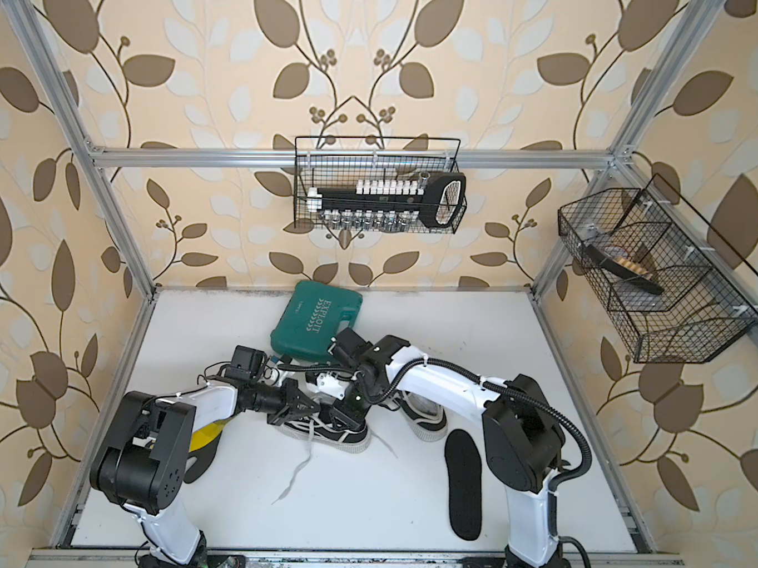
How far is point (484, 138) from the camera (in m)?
0.912
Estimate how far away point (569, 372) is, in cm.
110.3
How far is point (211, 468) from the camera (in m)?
0.896
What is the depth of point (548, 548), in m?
0.628
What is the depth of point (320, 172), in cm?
94.7
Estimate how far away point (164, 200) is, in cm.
104.0
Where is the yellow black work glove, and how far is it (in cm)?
(203, 444), 89.8 cm
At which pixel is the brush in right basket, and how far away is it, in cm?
(616, 258), 76.1 cm
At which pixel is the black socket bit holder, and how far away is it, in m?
(439, 199), 0.853 m
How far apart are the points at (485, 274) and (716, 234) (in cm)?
56.4
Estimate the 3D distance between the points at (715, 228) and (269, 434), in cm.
90.9
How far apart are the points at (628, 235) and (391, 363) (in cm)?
63.7
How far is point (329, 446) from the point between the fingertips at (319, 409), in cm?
8.4
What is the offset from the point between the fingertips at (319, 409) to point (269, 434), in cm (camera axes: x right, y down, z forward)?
-11.3, 6.3, 3.9
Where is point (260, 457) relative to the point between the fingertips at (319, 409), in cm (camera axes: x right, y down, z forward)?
-13.1, 11.1, 2.4
